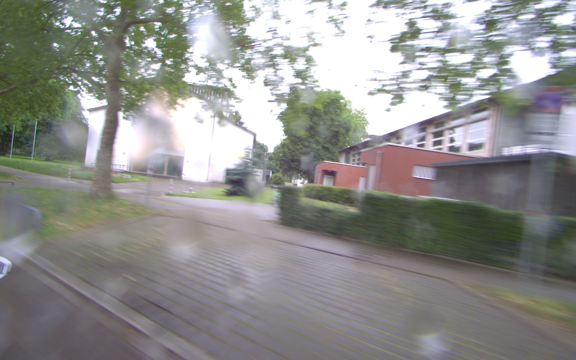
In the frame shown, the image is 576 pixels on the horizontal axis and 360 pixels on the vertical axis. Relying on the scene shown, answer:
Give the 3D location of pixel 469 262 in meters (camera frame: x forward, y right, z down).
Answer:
(7.51, 4.58, 1.82)

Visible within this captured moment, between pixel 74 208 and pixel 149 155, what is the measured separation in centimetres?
4074

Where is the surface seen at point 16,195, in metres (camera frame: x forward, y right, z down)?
(9.86, -9.08, 0.22)

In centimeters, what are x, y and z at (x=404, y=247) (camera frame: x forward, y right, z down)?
(860, 334, 167)

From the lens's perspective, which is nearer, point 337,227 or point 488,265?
point 488,265

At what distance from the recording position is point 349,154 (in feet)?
173

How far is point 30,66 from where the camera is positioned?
13181mm

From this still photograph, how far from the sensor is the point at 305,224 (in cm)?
1006

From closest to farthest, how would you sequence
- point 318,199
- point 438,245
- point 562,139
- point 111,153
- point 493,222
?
point 562,139, point 493,222, point 438,245, point 111,153, point 318,199

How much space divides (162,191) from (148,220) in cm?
1282

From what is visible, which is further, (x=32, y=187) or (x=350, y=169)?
(x=350, y=169)

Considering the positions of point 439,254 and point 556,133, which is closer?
point 556,133

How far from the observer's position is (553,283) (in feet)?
20.9

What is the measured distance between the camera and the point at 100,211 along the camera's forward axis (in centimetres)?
859

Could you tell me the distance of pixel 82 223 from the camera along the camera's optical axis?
6984mm

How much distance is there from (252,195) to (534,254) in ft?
55.4

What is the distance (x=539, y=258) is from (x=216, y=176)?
5108 cm

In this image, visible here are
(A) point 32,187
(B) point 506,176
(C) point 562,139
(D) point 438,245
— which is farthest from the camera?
(A) point 32,187

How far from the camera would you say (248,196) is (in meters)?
21.0

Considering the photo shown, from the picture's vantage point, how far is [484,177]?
10.1m

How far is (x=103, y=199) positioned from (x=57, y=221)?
3.79 m

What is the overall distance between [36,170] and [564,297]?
101ft

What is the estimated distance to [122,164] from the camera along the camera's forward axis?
44.5 metres
